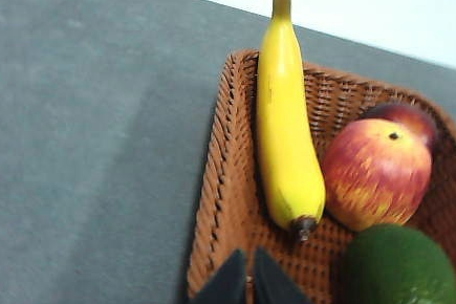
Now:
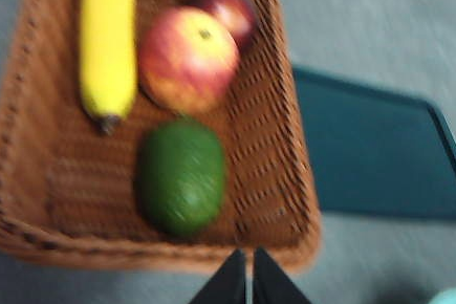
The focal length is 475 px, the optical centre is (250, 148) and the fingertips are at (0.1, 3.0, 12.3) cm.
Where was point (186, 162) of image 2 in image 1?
[410, 262]
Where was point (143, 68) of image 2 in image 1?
[328, 180]
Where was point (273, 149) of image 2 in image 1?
out of view
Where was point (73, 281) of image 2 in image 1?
out of view
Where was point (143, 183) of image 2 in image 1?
[351, 302]
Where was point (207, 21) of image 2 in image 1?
[391, 125]
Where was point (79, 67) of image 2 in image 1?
[264, 184]
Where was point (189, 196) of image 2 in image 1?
out of view
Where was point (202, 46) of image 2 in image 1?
[394, 146]
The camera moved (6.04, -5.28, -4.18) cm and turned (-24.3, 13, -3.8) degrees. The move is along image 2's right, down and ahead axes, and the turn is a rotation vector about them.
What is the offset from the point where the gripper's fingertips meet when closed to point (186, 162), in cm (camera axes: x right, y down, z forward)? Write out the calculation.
Same point in image 1: (410, 262)
Lens distortion: small
Corrected for the turn = (410, 262) rotated by (24.3, -13, 3.8) degrees = (293, 62)
Parallax in x = 293 - 186 = 107 px
Pixels from centre = 293 - 250 = 43 px
Depth = (focal length * move right - pixels from centre * move ahead) / parallax = (475 * 6.04 - 43 * (-4.18)) / 107 = (2869 - (-179.74)) / 107 = 3048.74 / 107 = 28.5 cm
Right of the camera = (x - centre x) * depth / focal length = (186 - 250) * 28.5 / 475 = -3.8 cm
Down from the camera = (y - centre y) * depth / focal length = (162 - 148) * 28.5 / 475 = 0.8 cm
Offset = (right, down, depth) - fingertips = (-3.8, 0.8, 28.5) - (0.1, 3.0, 12.3) = (-3.9, -2.2, 16.2) cm
Between the fingers? no
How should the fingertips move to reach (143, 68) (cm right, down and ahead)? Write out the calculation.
Same point in image 1: (328, 180)
Lens distortion: small
Corrected for the turn = (328, 180) rotated by (24.3, -13, 3.8) degrees = (224, -27)
Parallax in y = -27 - 68 = -95 px
Pixels from centre = -27 - 148 = -175 px
Depth = (focal length * move down - pixels from centre * move ahead) / parallax = (475 * (-5.28) - (-175) * (-4.18)) / (-95) = (-2508 - 731.5) / (-95) = -3239.5 / (-95) = 34.1 cm
Right of the camera = (x - centre x) * depth / focal length = (143 - 250) * 34.1 / 475 = -7.7 cm
Down from the camera = (y - centre y) * depth / focal length = (68 - 148) * 34.1 / 475 = -5.7 cm
Offset = (right, down, depth) - fingertips = (-7.7, -5.7, 34.1) - (0.1, 3.0, 12.3) = (-7.8, -8.7, 21.8) cm
Between the fingers? no
